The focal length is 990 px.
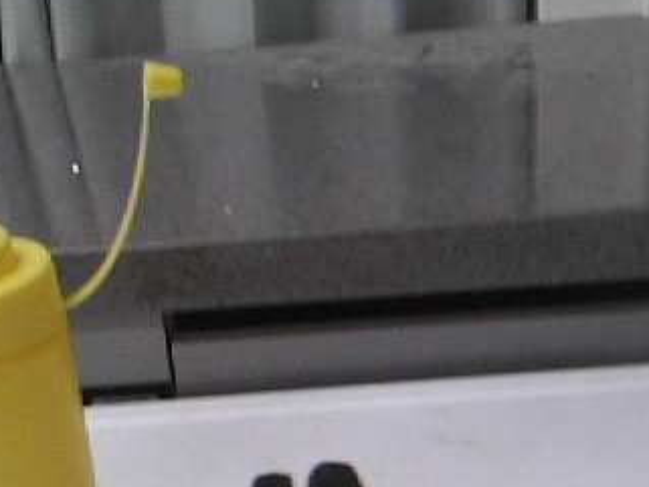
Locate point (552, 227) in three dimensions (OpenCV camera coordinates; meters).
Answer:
(0.120, -0.008, 0.529)

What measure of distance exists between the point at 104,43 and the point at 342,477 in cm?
106.7

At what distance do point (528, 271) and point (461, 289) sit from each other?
37 mm

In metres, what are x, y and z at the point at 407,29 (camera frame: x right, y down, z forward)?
(0.094, -0.243, 1.142)

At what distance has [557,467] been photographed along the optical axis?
1.567ft

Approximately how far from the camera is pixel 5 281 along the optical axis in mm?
298

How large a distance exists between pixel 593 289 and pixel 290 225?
0.179m

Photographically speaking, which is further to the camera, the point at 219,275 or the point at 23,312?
the point at 219,275

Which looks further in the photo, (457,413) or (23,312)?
(457,413)

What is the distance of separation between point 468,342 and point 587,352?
0.225ft

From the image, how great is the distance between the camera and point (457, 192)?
578 mm

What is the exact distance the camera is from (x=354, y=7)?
113.8cm

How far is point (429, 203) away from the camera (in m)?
0.563

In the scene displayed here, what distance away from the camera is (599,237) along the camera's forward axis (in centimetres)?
53.2

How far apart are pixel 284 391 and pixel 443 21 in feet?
2.277

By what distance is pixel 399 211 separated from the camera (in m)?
0.555

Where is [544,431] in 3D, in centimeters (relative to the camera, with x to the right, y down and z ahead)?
(11.2, 9.6, 50.8)

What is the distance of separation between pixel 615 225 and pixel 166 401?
27.0 cm

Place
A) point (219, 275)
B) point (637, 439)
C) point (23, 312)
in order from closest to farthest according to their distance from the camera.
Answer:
point (23, 312) → point (637, 439) → point (219, 275)

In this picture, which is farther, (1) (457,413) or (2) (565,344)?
(2) (565,344)

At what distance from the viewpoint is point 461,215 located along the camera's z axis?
0.541m

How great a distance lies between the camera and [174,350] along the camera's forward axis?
1.855 feet

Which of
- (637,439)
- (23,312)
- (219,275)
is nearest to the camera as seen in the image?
(23,312)
